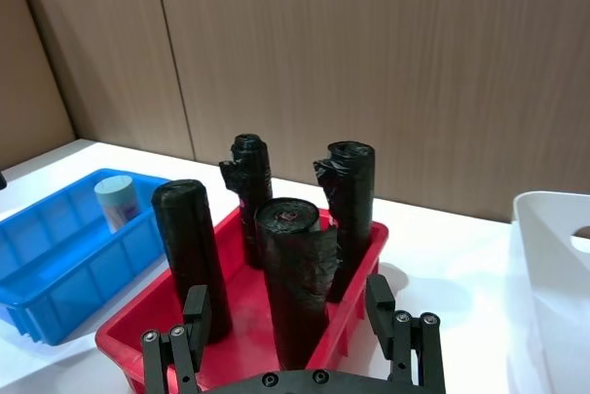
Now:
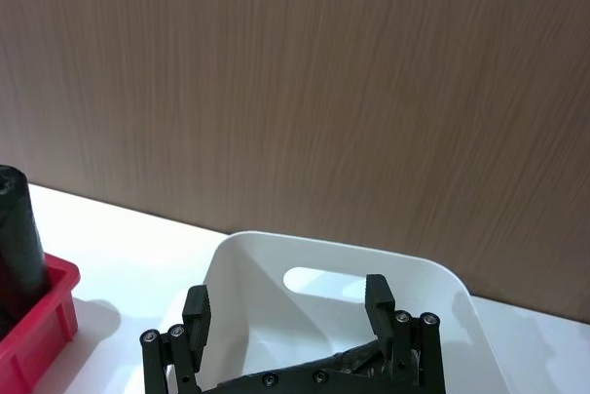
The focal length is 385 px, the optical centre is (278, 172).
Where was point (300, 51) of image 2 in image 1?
[569, 38]
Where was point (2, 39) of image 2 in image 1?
[292, 70]
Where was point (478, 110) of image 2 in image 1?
out of view
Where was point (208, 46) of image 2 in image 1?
[472, 48]
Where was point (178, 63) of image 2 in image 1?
[441, 67]
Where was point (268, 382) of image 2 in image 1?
on the gripper
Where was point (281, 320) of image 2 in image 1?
[567, 282]
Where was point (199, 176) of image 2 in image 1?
[450, 164]
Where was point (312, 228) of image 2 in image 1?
hidden
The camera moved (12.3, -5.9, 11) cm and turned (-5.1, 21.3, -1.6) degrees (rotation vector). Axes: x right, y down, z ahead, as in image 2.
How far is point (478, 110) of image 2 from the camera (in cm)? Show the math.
Same point in image 1: out of view, so can't triangulate
Estimated depth ≈ 33.4 cm
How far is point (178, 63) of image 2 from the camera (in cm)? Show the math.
Same point in image 1: (441, 67)
Lens distortion: small
Corrected for the turn = (441, 67) rotated by (5.1, -21.3, 1.6) degrees = (294, 42)
Shift in x = 294 − 178 = 116 px
Pixels from centre = 294 − 278 = 16 px
Depth = (focal length × move right − pixels from centre × move ahead) ÷ shift = (385 × 12.3 − 16 × 11) ÷ 116 = (4735.5 − 176) ÷ 116 = 4559.5 ÷ 116 = 39.3 cm
